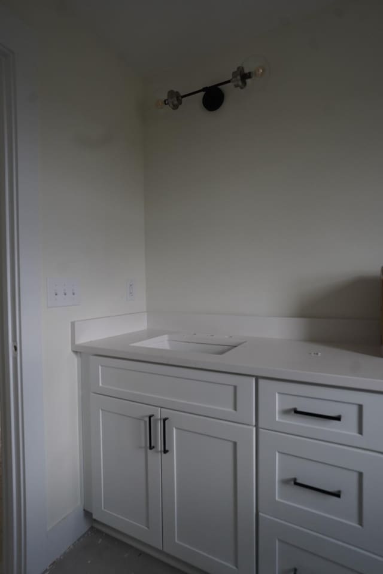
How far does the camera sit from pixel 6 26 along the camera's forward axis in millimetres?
1117

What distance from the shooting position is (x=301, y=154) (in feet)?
4.86

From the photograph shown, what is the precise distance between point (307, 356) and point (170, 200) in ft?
3.91

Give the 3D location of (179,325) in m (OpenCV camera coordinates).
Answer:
(-0.07, 0.22, 1.77)

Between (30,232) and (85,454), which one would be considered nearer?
(30,232)

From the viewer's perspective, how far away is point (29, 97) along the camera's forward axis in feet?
3.96

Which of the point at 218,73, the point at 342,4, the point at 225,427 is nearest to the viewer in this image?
the point at 225,427

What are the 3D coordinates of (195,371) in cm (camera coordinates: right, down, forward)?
(1, 31, 113)

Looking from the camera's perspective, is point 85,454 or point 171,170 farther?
point 171,170

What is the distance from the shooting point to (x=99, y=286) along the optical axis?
5.15 feet

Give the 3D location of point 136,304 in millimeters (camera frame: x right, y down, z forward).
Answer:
(-334, 107, 1845)

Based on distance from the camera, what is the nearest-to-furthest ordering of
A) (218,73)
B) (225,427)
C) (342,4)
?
(225,427), (342,4), (218,73)

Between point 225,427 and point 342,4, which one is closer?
point 225,427

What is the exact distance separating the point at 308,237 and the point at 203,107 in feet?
3.13

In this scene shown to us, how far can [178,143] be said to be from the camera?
1.81m

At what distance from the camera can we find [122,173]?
1752mm

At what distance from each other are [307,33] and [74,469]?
2311 mm

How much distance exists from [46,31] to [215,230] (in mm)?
1142

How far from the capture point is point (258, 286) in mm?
1596

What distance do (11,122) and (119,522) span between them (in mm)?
1691

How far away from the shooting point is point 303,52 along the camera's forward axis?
146 centimetres

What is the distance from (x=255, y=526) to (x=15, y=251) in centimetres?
131

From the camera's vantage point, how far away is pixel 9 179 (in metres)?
1.17
